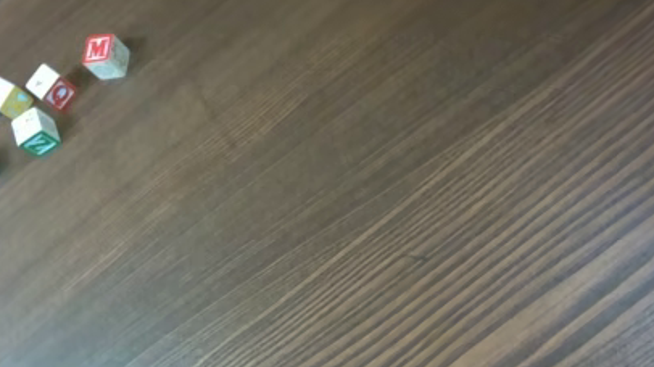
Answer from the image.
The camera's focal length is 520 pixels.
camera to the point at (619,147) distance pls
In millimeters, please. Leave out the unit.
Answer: 382
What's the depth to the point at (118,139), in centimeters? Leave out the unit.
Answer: 47.5
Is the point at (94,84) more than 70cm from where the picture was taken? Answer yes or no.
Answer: no
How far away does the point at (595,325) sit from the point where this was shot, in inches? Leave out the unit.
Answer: 13.6
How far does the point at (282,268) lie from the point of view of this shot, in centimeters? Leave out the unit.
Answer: 39.9
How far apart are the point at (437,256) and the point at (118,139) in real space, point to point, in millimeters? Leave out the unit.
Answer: 304
